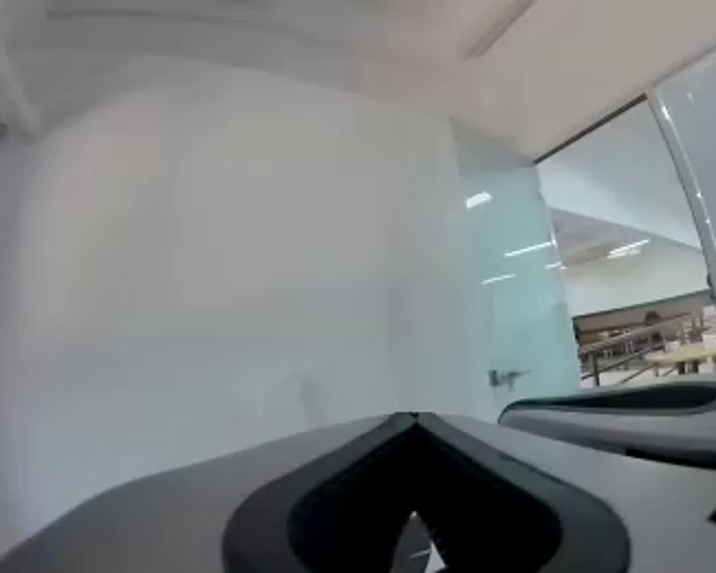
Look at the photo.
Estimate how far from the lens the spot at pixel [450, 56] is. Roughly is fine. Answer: 2.3 m.
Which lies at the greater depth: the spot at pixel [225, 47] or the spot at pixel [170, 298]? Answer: The spot at pixel [225, 47].
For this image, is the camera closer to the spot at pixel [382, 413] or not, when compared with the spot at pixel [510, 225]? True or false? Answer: True.
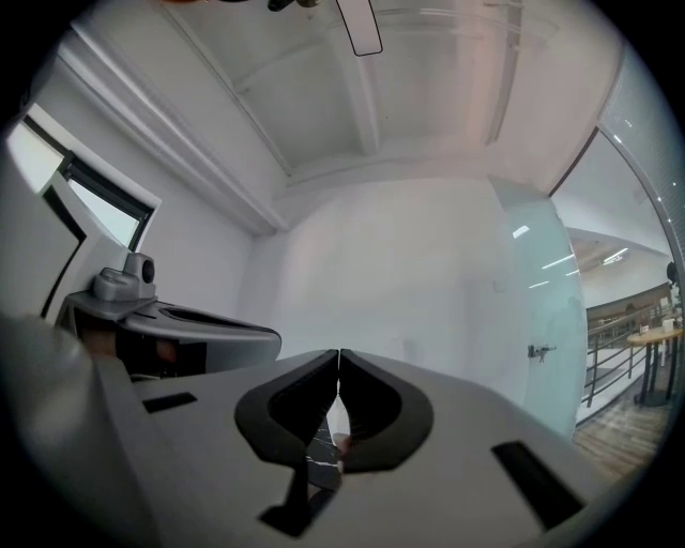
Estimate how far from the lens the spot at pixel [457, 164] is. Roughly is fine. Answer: 1.5 m.
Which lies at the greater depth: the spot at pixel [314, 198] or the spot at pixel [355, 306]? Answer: The spot at pixel [314, 198].
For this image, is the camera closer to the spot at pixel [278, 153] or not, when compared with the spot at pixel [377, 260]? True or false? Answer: False.
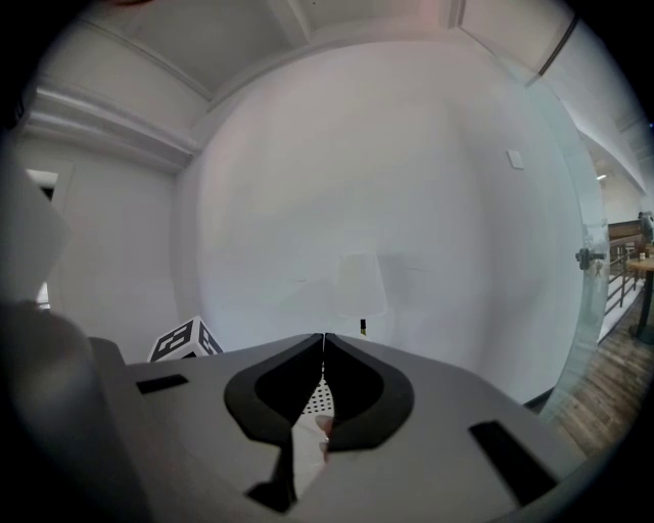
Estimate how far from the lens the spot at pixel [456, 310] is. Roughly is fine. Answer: 0.5 m.
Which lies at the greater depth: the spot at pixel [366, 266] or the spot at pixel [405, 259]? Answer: The spot at pixel [405, 259].
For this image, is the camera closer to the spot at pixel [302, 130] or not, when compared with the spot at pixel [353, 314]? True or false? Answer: False.
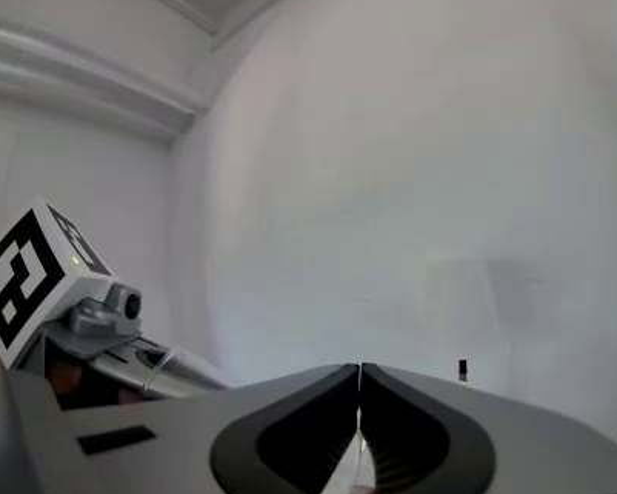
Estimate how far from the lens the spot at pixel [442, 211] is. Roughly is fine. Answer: 0.5 m.
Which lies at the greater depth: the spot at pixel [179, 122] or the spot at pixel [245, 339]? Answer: The spot at pixel [179, 122].
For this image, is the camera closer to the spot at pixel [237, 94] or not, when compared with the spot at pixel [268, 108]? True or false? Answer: False.
